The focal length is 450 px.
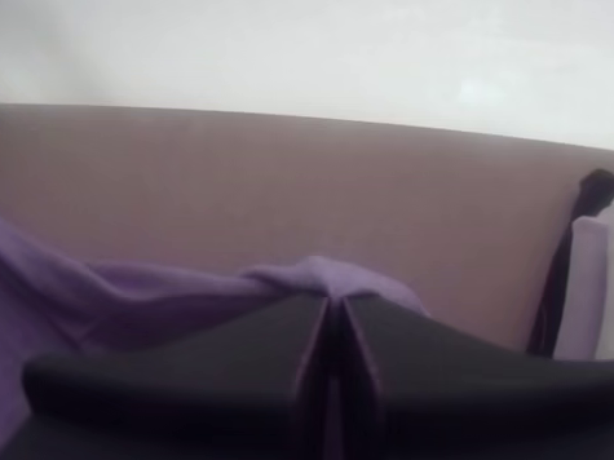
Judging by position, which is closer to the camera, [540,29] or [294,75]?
[540,29]

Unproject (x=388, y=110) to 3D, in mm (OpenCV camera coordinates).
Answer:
(82, -120, 431)

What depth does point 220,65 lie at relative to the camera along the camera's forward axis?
0.465m

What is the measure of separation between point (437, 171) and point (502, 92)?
0.171 metres

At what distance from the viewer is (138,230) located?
294mm

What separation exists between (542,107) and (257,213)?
269 millimetres

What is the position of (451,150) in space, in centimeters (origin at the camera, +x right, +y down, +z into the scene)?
(8.3, -4.5, 24.4)

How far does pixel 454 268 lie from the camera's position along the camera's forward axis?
0.212 meters

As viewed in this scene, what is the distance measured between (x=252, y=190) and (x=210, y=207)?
31 millimetres

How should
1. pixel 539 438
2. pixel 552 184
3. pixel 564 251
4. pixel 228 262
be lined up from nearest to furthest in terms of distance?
1. pixel 539 438
2. pixel 564 251
3. pixel 552 184
4. pixel 228 262

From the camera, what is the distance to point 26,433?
0.122ft

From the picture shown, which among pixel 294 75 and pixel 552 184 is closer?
pixel 552 184

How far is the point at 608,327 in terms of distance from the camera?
0.109m

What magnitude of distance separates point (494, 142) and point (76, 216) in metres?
0.310

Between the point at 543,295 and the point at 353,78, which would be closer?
the point at 543,295

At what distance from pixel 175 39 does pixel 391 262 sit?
379 mm

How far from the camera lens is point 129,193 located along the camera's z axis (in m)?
0.316

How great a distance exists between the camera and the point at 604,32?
0.255m

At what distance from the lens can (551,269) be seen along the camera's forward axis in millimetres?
187

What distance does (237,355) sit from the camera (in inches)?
2.19

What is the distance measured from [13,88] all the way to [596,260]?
1.010 meters

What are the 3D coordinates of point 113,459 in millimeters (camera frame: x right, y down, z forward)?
(-19, 23, 37)

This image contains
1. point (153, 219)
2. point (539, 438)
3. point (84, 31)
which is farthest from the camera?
point (84, 31)
